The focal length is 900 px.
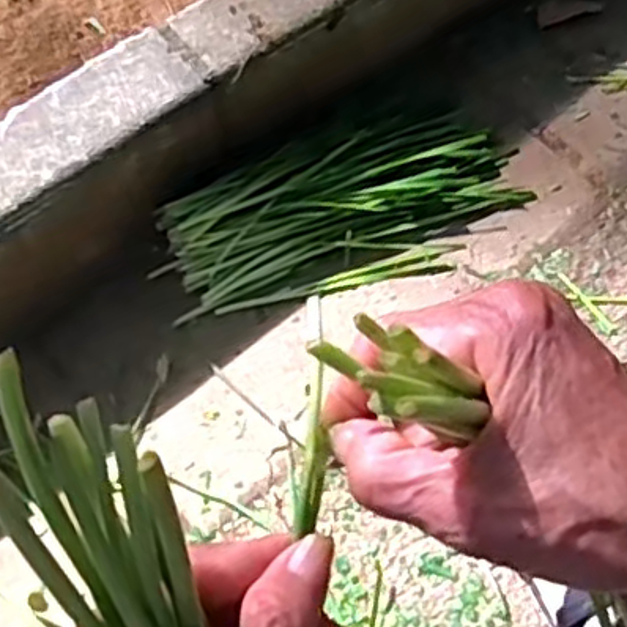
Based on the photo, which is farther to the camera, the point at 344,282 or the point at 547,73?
the point at 547,73

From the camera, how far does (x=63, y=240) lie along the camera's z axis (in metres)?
0.734

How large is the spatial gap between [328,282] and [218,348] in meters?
0.113

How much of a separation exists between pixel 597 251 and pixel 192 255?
36.6cm

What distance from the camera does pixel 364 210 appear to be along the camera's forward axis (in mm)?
803

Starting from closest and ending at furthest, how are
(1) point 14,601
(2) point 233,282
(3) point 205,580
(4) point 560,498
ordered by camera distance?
1. (4) point 560,498
2. (3) point 205,580
3. (1) point 14,601
4. (2) point 233,282

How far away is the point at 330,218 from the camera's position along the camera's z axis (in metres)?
0.796

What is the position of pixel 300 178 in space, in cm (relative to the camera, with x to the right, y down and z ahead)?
(-1.2, -12.2, 81.0)

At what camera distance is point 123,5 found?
3.041 ft

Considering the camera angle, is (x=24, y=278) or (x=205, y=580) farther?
(x=24, y=278)

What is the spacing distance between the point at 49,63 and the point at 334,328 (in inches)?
15.66

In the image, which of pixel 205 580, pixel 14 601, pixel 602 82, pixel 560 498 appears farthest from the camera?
pixel 602 82

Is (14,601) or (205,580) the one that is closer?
(205,580)

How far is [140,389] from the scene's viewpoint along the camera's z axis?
763mm

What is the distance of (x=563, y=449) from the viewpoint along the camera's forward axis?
0.701 feet

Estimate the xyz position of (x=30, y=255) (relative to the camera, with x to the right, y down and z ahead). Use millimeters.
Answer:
(-224, -46, 717)

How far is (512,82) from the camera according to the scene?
35.27 inches

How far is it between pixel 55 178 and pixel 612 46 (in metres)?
0.579

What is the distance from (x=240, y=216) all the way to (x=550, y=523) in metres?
0.595

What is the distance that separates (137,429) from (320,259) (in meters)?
0.214

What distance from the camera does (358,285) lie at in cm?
79.7

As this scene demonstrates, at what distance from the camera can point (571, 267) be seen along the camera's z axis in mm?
808

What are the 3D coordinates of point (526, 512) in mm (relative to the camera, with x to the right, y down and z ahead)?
(51, 47, 215)
